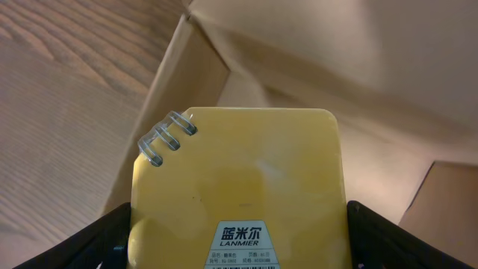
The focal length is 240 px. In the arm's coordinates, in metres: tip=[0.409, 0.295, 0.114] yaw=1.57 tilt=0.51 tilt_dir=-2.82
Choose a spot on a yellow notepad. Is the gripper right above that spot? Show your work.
Yellow notepad: pixel (237, 196)
Spot straight below the gripper: (236, 222)
Offset right in the picture ≈ 0.003 m
Offset up in the picture ≈ 0.012 m
Picture right, in the arm's axes = (cos(yaw), sin(yaw)) = (cos(1.57), sin(1.57)) = (0.001, 1.000)
Picture up, in the arm's axes = (-sin(yaw), cos(yaw)) = (-1.000, 0.001)
Move = offset right · picture right + offset up · picture up = 0.003 · (0.001, 1.000) + 0.012 · (-1.000, 0.001) = (-0.012, 0.003) m
New position = tip + move = (0.409, 0.295) + (-0.012, 0.003) = (0.397, 0.298) m
Length of the move = √((-0.012)² + 0.003²) = 0.012 m
Lined up (within 0.02 m)? 0.012 < 0.02, so yes
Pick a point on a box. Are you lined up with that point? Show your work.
Box: pixel (264, 52)
Spot straight below the gripper: (236, 222)
Offset right in the picture ≈ 0.009 m
Offset up in the picture ≈ 0.080 m
Picture right, in the arm's axes = (cos(yaw), sin(yaw)) = (cos(1.57), sin(1.57)) = (0.001, 1.000)
Picture up, in the arm's axes = (-sin(yaw), cos(yaw)) = (-1.000, 0.001)
Move = offset right · picture right + offset up · picture up = 0.009 · (0.001, 1.000) + 0.080 · (-1.000, 0.001) = (-0.080, 0.009) m
New position = tip + move = (0.409, 0.295) + (-0.080, 0.009) = (0.329, 0.304) m
Length of the move = √((-0.080)² + 0.009²) = 0.081 m
Lined up (within 0.02 m)? 0.081 ≥ 0.02, so no
